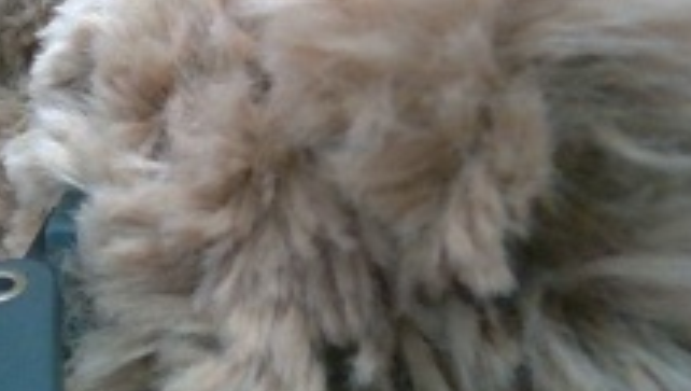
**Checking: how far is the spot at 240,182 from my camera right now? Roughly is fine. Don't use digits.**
three inches

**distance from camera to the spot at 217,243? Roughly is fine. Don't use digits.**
three inches

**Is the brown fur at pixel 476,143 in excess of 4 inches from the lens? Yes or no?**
no

